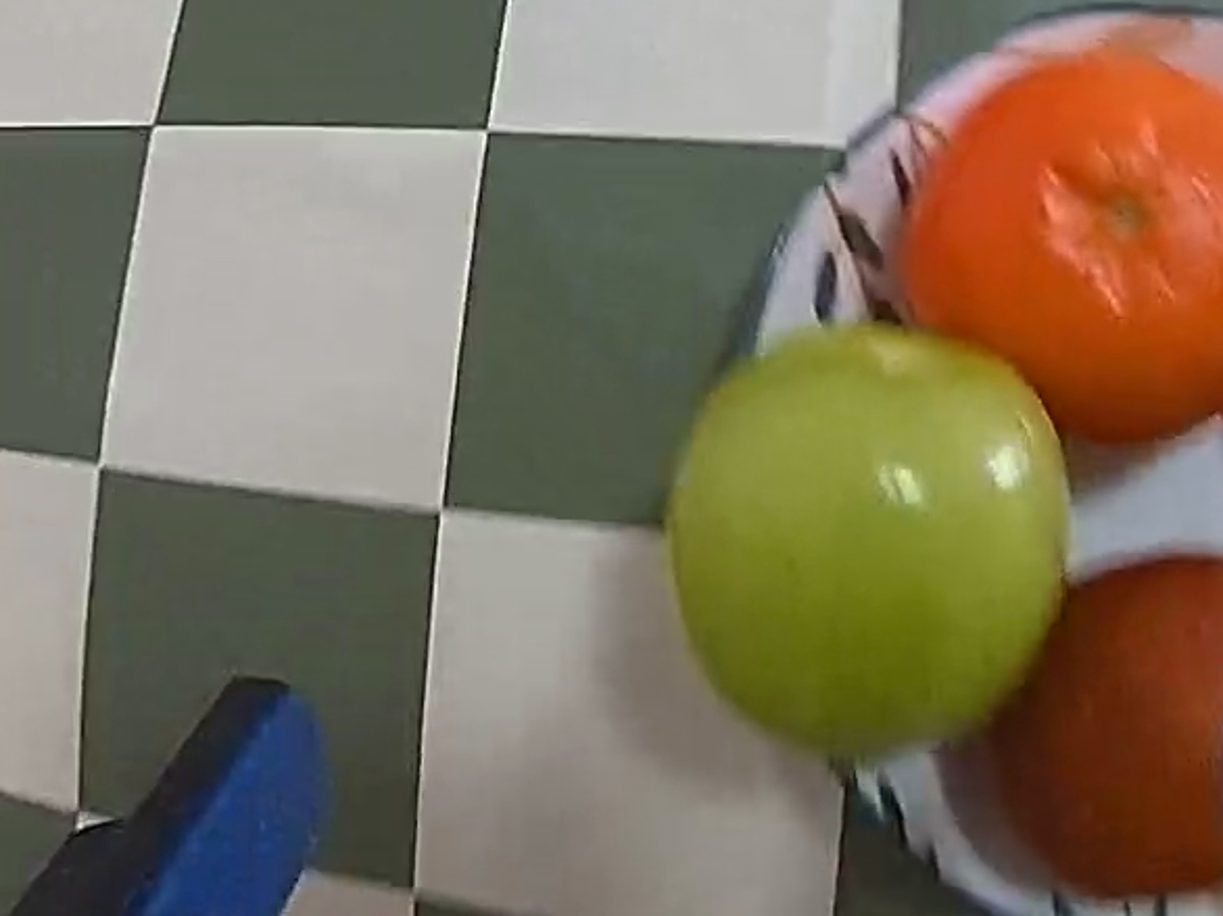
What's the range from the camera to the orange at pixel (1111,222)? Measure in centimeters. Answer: The range from the camera to the orange at pixel (1111,222) is 17.9cm.
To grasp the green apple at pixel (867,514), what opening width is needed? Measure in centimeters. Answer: To grasp the green apple at pixel (867,514), the gripper must open about 5.2cm.
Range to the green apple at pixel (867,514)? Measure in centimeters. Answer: The camera depth at the green apple at pixel (867,514) is 15.7cm.
